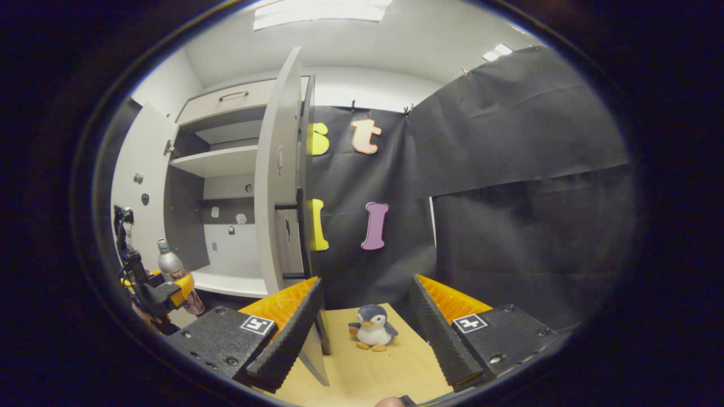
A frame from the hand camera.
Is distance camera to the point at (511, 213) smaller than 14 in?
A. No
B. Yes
A
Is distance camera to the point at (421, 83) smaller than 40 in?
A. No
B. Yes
A
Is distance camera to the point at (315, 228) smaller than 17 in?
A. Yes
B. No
B
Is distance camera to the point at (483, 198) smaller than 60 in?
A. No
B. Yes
B
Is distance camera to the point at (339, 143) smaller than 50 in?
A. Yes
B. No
A
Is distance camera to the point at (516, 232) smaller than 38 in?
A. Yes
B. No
A
